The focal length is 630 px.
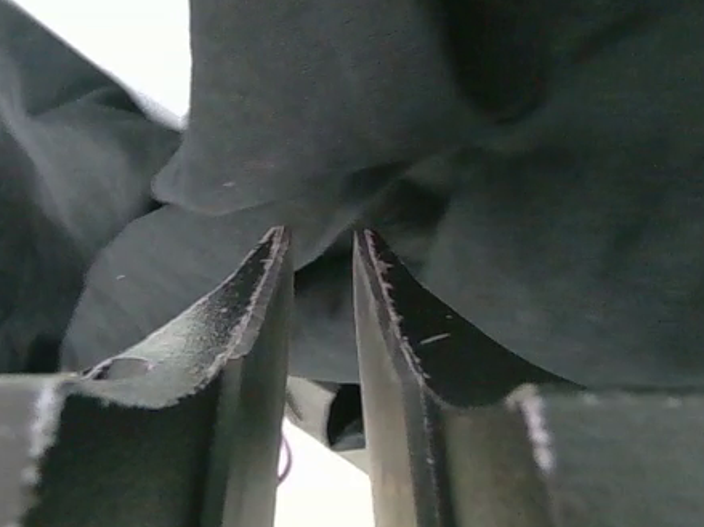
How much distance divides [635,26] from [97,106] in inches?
9.81

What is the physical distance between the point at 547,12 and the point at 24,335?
0.434 metres

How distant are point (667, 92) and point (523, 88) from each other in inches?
1.00

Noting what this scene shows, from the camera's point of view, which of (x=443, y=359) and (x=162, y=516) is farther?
(x=443, y=359)

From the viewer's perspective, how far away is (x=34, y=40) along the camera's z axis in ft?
0.963

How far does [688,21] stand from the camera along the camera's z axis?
0.338ft

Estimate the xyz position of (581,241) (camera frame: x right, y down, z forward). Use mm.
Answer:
(48, -5, 131)

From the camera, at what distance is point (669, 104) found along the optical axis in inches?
4.31

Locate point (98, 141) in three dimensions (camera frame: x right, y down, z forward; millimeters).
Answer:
(-120, -57, 284)

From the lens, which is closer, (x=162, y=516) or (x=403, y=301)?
(x=162, y=516)

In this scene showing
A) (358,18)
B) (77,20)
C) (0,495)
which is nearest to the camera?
(0,495)

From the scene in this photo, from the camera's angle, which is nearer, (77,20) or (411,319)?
(411,319)

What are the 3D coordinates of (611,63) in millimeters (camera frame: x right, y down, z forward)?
(47, -36, 111)

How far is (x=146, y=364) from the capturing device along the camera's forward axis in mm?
74

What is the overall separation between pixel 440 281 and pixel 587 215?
4.4 centimetres

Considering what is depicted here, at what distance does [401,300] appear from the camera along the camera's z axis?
0.331ft

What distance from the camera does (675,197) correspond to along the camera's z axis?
118 mm

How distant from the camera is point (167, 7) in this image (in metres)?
0.215

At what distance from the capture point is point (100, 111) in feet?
0.931

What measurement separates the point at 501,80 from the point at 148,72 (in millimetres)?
183

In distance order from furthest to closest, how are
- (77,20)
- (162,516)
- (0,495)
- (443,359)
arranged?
(77,20) → (443,359) → (162,516) → (0,495)

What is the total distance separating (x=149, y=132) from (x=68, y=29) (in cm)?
6.4

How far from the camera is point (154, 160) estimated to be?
28.0 cm
